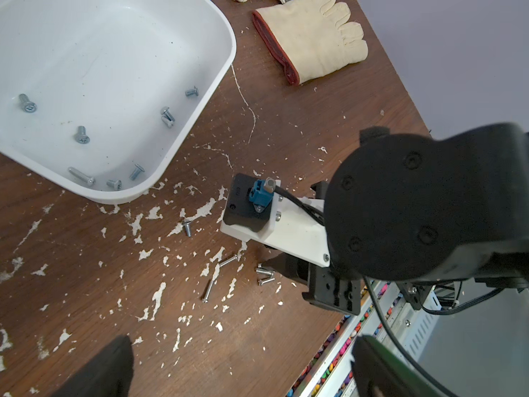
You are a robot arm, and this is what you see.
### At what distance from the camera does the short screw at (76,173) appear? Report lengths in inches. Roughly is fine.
9 inches

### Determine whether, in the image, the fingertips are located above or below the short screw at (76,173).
below

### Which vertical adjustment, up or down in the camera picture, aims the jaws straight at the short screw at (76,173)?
up

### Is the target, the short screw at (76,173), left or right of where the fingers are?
left

